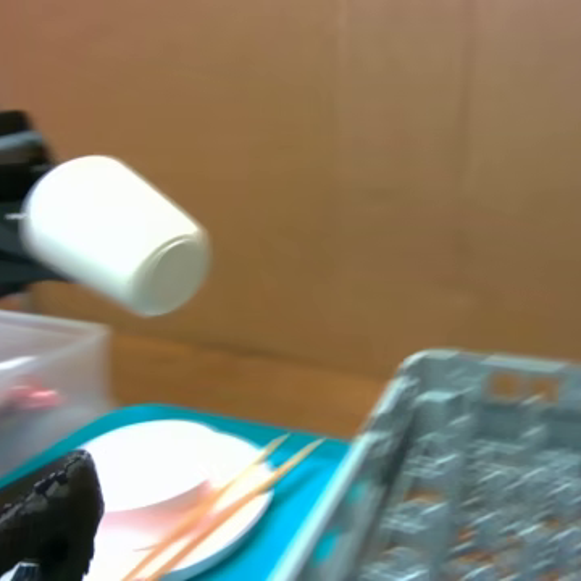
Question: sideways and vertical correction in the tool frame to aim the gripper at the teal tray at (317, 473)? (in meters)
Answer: left 0.030, down 0.281

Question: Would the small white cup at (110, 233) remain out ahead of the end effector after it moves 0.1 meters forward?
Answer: yes

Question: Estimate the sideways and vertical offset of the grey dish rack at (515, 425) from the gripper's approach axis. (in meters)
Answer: right 0.154, down 0.246

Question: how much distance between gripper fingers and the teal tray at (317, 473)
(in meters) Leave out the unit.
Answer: 0.406

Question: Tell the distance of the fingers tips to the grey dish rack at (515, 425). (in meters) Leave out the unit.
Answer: 0.430

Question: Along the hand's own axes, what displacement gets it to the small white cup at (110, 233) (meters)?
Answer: left 0.132, down 0.021, forward 0.201

